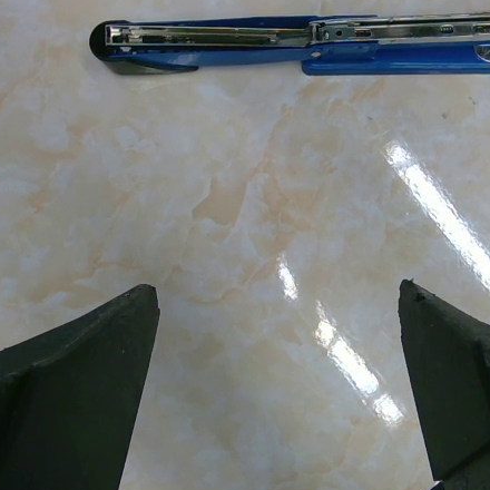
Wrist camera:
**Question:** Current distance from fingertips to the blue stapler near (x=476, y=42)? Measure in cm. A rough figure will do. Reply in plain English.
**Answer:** The blue stapler is 25 centimeters away.

